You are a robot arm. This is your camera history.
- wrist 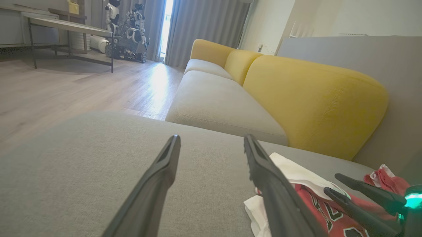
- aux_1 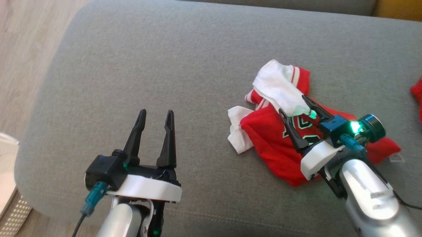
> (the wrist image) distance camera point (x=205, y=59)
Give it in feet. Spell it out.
Nine feet.
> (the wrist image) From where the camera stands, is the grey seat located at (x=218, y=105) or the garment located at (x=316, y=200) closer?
The garment.
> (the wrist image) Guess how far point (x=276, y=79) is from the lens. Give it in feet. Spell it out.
Three feet.
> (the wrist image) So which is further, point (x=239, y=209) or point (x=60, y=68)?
Point (x=60, y=68).
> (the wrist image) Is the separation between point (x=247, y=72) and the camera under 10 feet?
Yes.
